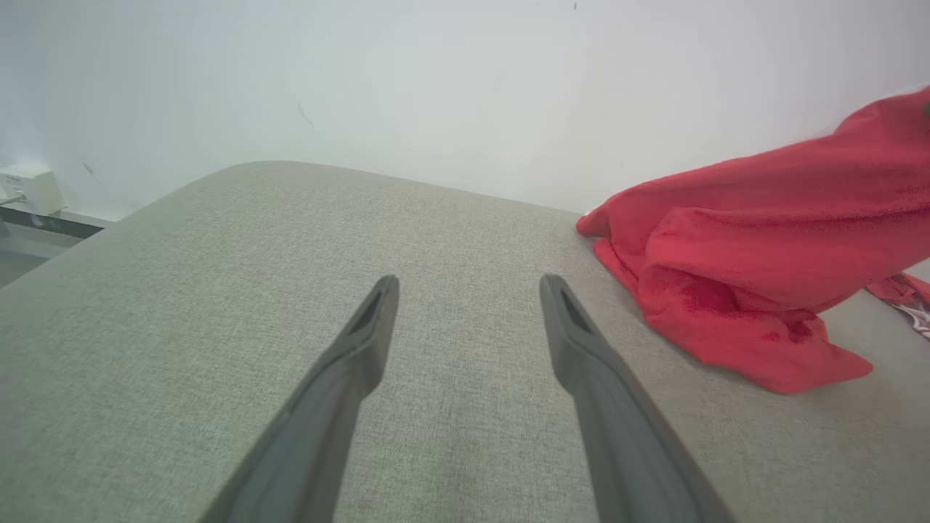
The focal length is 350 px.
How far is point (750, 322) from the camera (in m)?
0.231
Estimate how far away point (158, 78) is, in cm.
56.4
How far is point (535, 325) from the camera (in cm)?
25.4
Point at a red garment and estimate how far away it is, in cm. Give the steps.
Pixel: (747, 240)
Edges: (752, 156), (831, 383)
Size in pixels = √((831 - 752)² + (383 - 156)²) = 240 px
Physical size ≈ 16.0 cm
Distance from the camera = focal length · physical size / size in pixels = 350 · 16.0 / 240 = 23.3 cm
